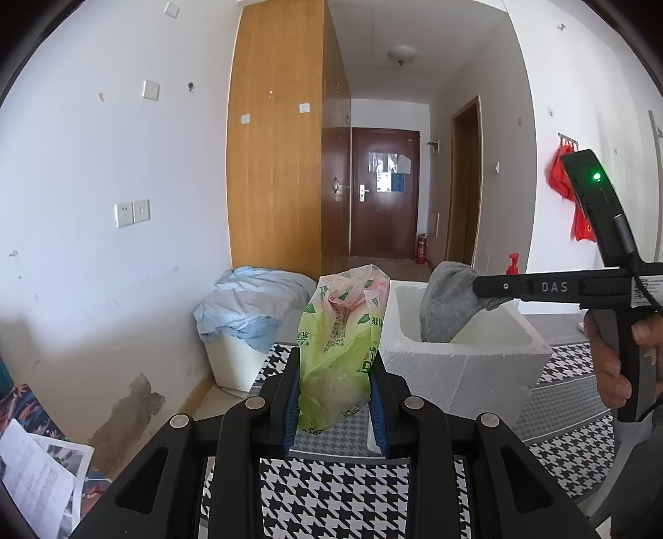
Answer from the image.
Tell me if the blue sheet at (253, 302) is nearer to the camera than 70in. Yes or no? yes
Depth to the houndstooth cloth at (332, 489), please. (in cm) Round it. Around 21cm.
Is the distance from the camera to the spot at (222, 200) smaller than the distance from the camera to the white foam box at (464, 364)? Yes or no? no
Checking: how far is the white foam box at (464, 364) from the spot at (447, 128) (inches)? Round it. They're about 128in apart.
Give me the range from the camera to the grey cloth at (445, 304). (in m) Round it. It's about 0.22m away.
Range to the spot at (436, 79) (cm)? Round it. Maybe 209cm.
